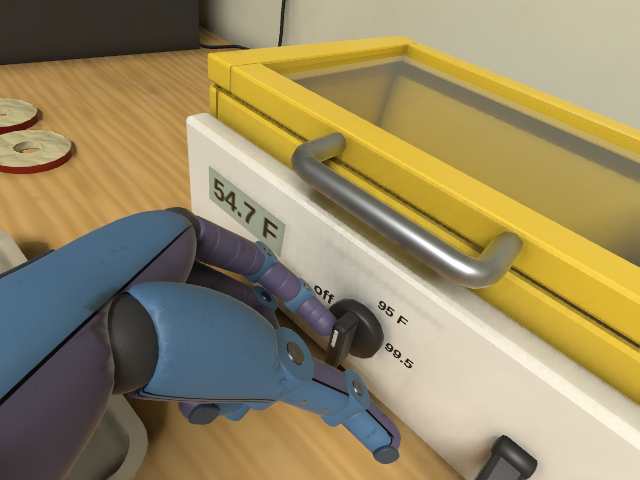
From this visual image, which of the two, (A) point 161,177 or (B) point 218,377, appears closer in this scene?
(B) point 218,377

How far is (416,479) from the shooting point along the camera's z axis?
0.693ft

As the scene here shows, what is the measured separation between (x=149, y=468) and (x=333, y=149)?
0.196 m

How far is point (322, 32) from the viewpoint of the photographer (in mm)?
608

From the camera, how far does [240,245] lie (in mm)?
157

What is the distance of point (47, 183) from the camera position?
0.335 metres

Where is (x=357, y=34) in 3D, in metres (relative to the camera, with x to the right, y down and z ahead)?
(0.060, -0.327, 0.568)

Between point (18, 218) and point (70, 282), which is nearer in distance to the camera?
point (70, 282)

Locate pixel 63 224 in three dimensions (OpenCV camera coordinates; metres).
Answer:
(-0.217, -0.013, 0.302)

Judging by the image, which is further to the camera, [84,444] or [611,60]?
[611,60]

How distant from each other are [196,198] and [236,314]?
21.8 centimetres

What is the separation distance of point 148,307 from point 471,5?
537mm

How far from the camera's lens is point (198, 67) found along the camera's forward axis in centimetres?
61.6

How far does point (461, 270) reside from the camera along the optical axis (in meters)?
0.134

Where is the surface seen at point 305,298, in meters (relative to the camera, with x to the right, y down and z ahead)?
(-0.008, 0.032, 0.193)

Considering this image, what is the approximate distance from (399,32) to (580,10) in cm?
22.2

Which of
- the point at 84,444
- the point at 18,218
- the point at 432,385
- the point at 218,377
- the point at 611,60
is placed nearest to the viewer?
the point at 84,444

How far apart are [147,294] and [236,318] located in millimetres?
24

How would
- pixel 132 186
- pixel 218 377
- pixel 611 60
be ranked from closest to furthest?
pixel 218 377 → pixel 132 186 → pixel 611 60

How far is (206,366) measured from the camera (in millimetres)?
87

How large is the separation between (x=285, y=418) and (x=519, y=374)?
13.7 centimetres

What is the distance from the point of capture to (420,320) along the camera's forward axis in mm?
184

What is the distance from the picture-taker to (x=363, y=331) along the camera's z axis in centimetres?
20.2
